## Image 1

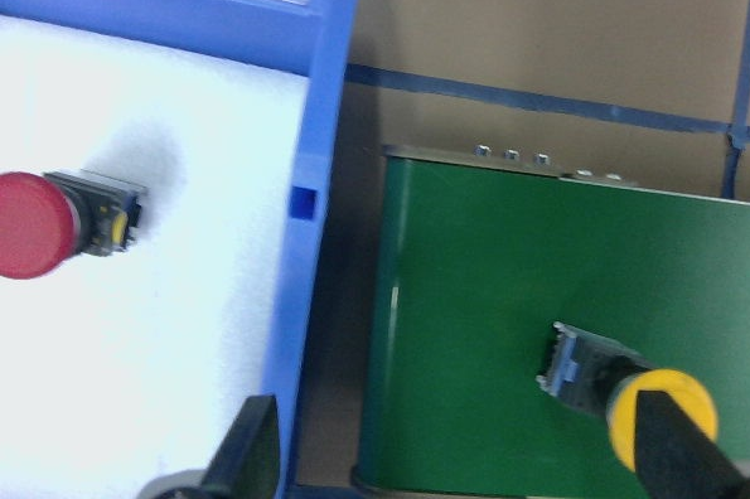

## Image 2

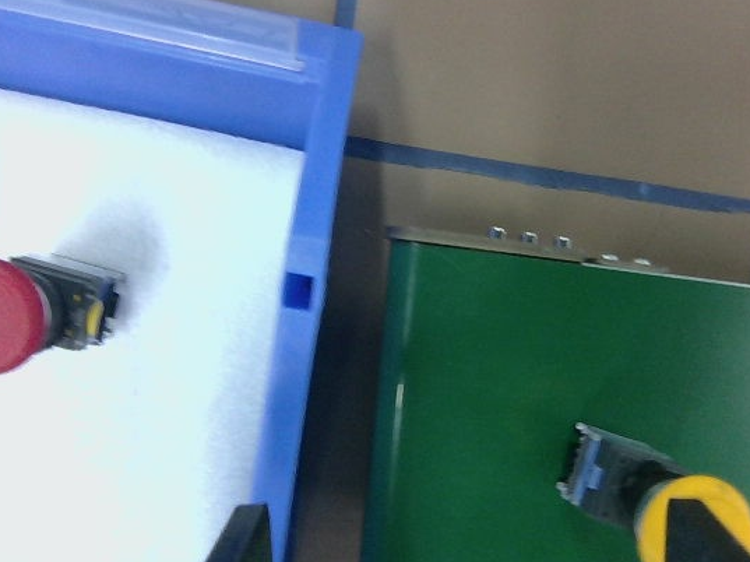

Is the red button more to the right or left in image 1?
Left

